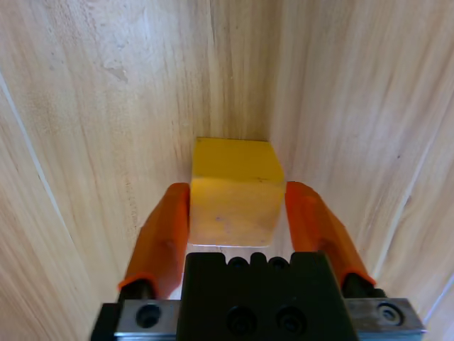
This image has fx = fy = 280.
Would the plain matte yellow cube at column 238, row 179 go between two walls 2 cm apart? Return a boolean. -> False
